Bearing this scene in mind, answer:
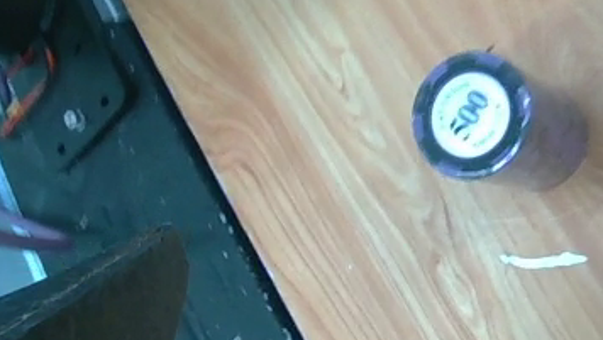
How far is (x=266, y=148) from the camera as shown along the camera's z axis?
1.150 ft

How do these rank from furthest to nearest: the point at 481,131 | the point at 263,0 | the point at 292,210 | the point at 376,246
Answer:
1. the point at 263,0
2. the point at 292,210
3. the point at 376,246
4. the point at 481,131

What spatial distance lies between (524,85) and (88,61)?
27.6cm

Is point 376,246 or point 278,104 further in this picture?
point 278,104

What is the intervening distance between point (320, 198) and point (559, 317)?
11.8cm

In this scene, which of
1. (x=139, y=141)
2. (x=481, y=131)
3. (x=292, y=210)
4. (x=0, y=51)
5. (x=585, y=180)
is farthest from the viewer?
(x=0, y=51)

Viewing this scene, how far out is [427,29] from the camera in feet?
1.002

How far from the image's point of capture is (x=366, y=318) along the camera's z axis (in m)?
0.310

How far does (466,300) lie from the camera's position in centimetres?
28.4

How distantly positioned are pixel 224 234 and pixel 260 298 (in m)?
0.037

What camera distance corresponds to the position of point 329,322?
1.053 ft

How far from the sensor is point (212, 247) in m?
0.364

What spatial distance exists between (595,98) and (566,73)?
0.051ft

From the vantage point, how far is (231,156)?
1.192 feet

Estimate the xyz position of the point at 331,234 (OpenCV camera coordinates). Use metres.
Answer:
(0.014, 0.028, 0.324)

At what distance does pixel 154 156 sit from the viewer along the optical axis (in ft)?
1.287

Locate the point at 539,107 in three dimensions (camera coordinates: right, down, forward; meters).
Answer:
(0.072, -0.019, 0.212)

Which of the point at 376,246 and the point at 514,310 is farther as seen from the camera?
the point at 376,246

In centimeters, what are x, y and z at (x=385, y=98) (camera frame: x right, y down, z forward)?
(3.7, -3.1, 31.5)

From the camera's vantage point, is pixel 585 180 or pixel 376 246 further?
pixel 376 246

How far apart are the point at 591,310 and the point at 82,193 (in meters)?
0.279

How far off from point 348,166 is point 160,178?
0.371ft

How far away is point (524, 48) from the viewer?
279mm
